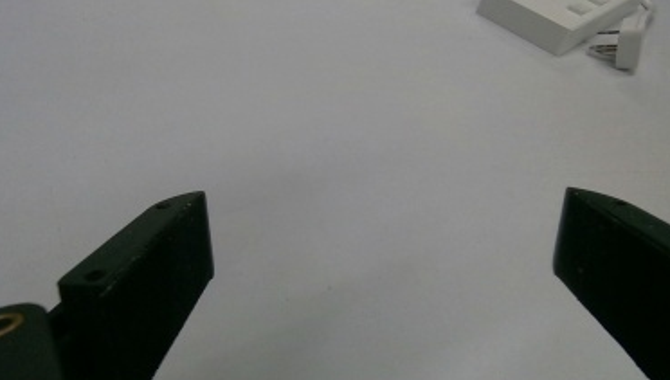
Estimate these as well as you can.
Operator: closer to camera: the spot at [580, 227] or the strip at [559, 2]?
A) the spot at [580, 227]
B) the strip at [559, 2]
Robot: A) the spot at [580, 227]
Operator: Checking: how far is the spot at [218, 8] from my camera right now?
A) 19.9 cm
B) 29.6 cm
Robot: B) 29.6 cm
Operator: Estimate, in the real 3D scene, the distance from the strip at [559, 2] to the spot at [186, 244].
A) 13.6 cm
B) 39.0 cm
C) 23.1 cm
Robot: B) 39.0 cm
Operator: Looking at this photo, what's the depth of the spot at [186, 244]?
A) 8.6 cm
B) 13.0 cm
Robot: A) 8.6 cm
